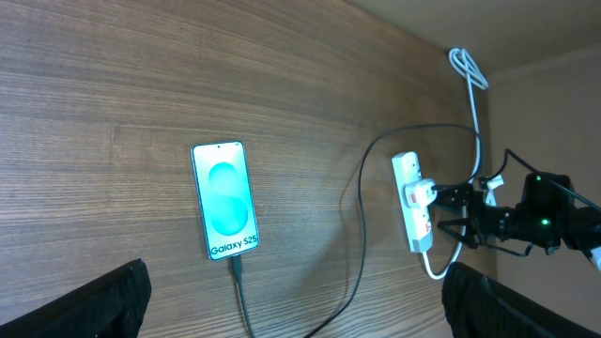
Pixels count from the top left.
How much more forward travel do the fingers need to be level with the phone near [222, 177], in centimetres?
27.0
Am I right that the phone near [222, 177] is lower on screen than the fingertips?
no
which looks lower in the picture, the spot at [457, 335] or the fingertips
the spot at [457, 335]
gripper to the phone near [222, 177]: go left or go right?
left
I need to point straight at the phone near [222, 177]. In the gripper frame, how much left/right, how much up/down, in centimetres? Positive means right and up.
-10.0, -10.6
